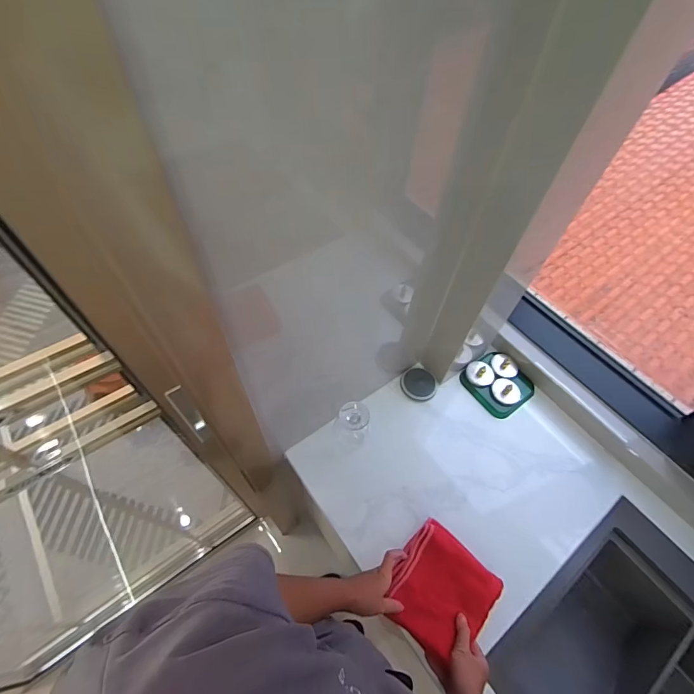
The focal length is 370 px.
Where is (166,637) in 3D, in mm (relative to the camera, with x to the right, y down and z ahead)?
(-95, 153, 197)

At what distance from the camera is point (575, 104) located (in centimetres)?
41.2

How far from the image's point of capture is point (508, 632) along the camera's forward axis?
0.680m

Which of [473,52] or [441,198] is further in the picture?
[441,198]

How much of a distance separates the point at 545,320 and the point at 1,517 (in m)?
2.021

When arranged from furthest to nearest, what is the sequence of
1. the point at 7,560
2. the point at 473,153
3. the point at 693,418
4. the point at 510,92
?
1. the point at 7,560
2. the point at 693,418
3. the point at 473,153
4. the point at 510,92

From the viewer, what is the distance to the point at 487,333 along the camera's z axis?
3.184ft

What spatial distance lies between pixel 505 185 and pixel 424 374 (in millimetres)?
505

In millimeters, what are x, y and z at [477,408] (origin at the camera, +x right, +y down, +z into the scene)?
(314, 147, 895)

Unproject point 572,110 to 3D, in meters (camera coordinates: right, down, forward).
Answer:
(0.252, -0.264, 0.416)

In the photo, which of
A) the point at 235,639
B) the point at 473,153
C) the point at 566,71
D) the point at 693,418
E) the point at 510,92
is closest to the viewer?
the point at 235,639

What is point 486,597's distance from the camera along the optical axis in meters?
0.666

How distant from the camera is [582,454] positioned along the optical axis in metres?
0.861

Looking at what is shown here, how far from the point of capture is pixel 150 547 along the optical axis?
144.5 centimetres

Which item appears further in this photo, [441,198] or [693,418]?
[693,418]

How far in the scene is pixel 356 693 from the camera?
0.909ft

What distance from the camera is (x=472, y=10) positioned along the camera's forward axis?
44.4 centimetres

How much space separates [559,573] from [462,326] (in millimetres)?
522

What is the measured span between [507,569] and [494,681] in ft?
0.582

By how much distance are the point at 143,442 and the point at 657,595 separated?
1676mm

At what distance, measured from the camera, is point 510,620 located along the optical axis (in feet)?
2.257

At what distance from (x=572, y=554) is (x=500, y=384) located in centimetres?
37.5

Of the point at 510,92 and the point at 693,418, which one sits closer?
the point at 510,92
